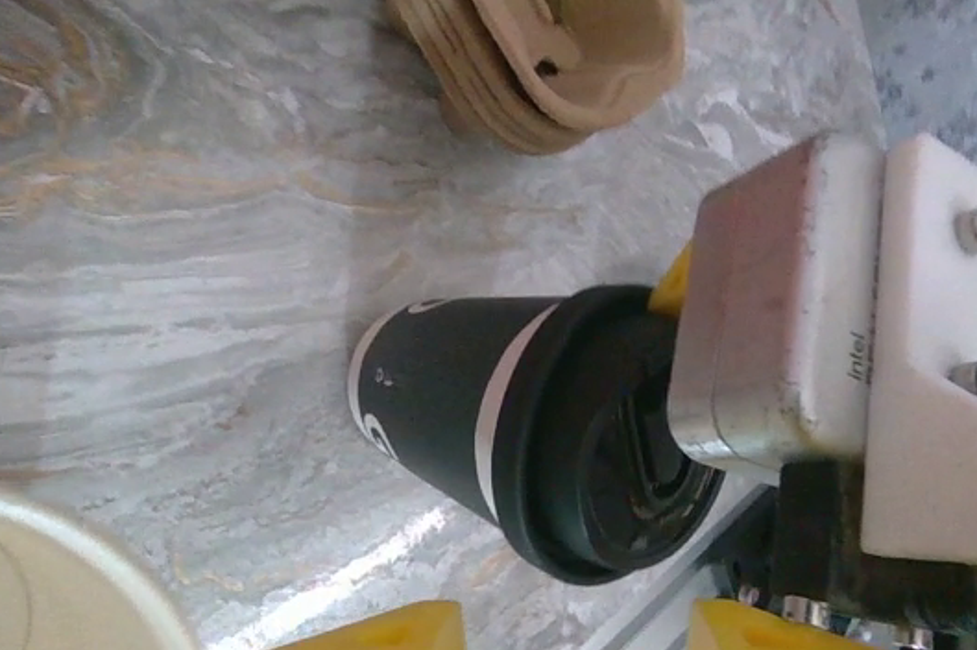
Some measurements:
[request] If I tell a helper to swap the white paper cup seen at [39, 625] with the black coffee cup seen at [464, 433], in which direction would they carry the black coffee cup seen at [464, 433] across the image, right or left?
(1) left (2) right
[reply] 1
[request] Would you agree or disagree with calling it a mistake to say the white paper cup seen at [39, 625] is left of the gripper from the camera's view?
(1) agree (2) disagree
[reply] 2
